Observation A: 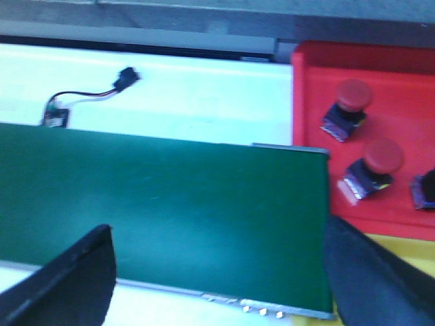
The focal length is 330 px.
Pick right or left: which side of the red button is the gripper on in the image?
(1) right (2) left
(2)

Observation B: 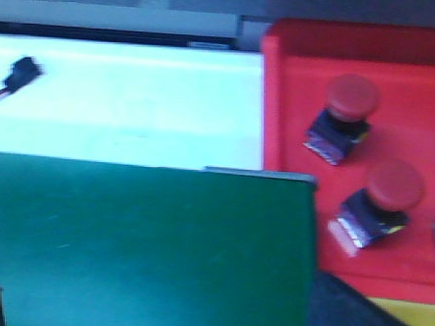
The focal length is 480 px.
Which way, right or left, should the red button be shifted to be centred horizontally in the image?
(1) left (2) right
(1)

